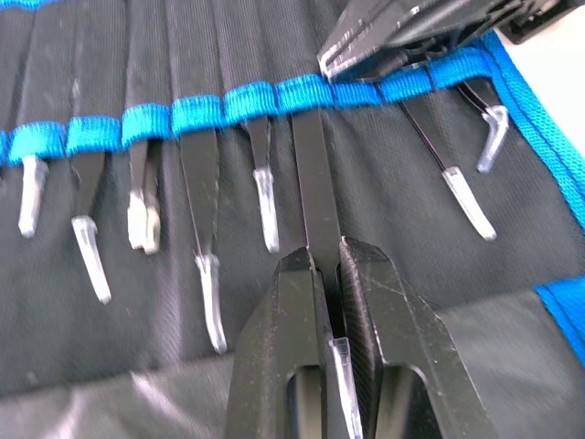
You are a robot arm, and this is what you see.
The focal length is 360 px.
If you measured straight from the tool roll at (366, 210) to the tweezers at (313, 183) with a ruler, what would you get? Round it.
About 0.02 m
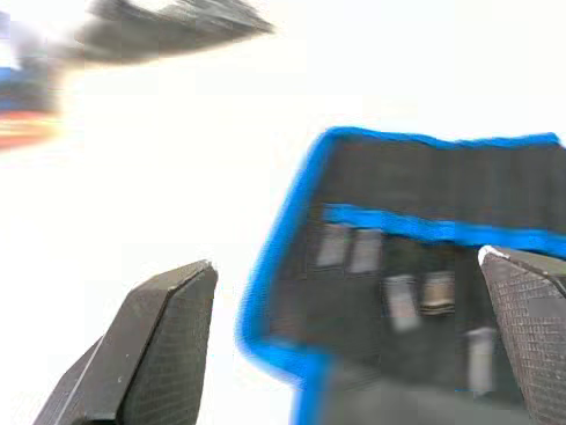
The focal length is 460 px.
If you measured straight from the roll at (445, 248) to the point at (560, 393) with a ruler, what would you get? Round it.
About 0.15 m
